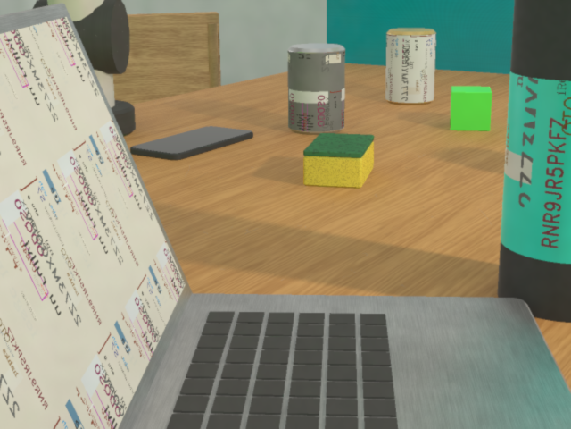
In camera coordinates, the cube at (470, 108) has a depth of 1.194m.
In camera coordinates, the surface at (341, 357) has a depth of 0.516m.
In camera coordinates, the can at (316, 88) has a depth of 1.166m.
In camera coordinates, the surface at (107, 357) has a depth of 0.444m.
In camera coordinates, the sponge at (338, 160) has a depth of 0.919m.
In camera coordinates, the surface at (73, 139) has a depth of 0.502m.
